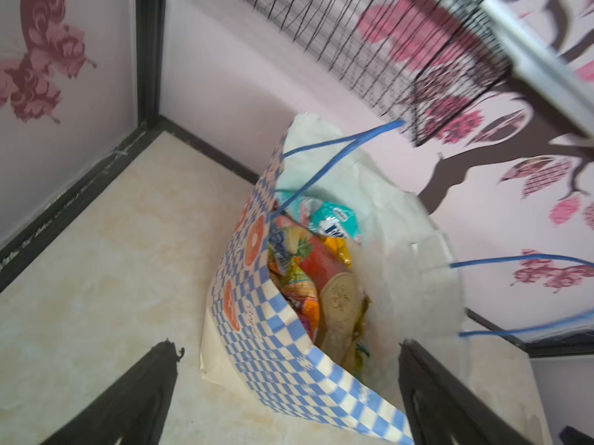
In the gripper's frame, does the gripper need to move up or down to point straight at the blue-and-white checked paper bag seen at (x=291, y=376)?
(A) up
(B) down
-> (B) down
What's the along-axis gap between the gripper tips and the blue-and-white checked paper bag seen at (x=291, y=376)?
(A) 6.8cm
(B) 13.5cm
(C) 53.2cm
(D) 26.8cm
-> (A) 6.8cm
